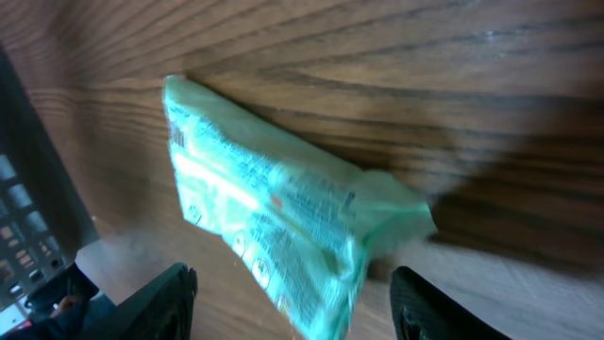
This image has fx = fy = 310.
the green packet horizontal offset from tool tip ... Right 0.4 centimeters
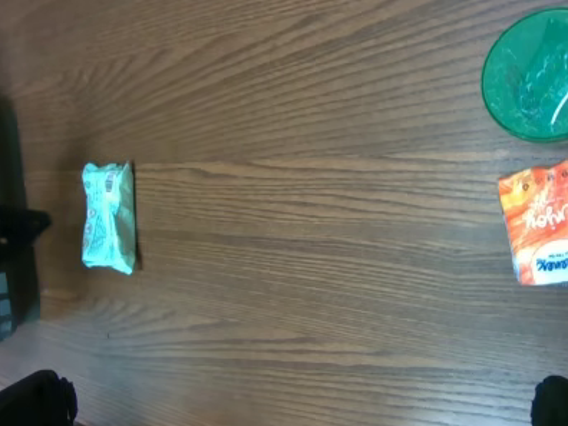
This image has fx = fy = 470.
the green-lidded jar horizontal offset from tool tip ... Right 12.1 centimeters
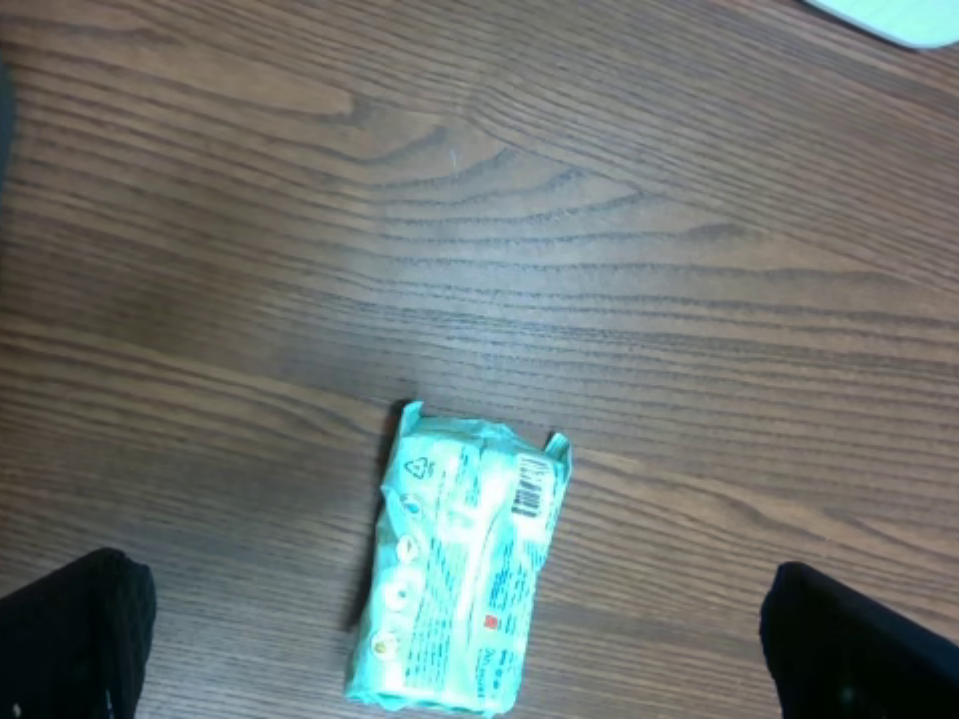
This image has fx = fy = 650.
the teal packet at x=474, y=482 horizontal offset from tool tip ... Right 0.9 centimeters
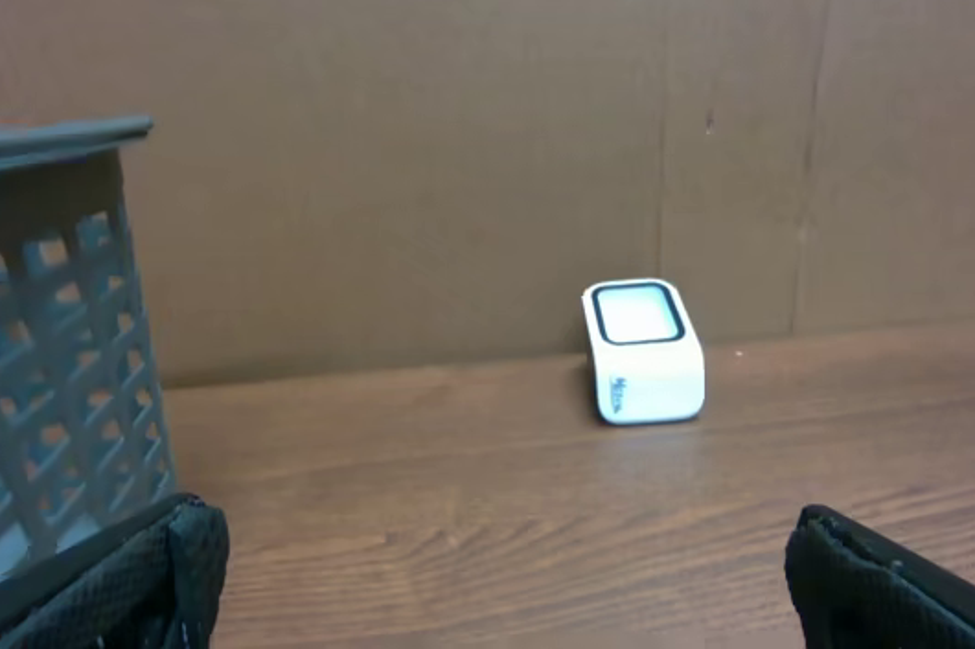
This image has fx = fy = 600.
the large grey plastic basket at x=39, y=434 horizontal offset from tool tip ... Left 18.3 centimeters
